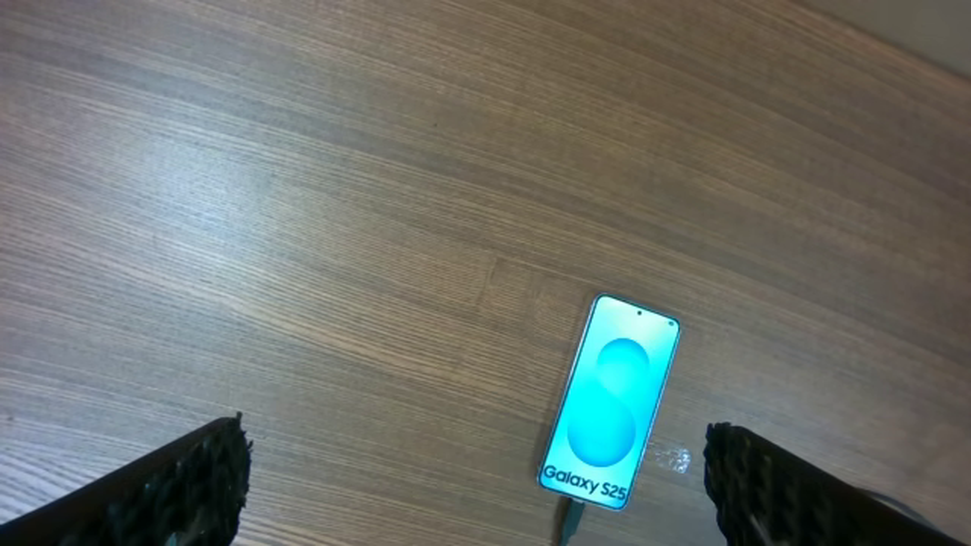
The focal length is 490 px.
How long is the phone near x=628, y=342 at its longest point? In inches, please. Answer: 5.7 inches.
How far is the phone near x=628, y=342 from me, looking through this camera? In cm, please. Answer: 36.2 centimetres.
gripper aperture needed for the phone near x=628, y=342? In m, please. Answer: 0.069 metres.
